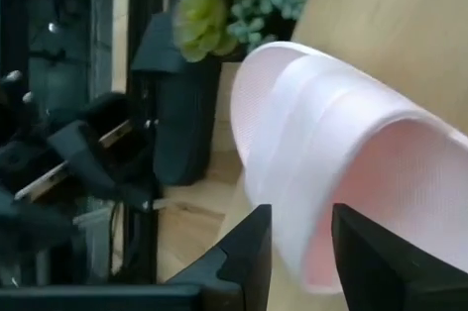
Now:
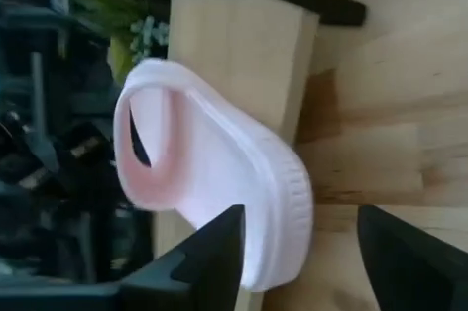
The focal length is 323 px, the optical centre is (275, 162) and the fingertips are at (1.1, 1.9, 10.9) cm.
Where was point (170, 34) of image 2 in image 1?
[307, 9]
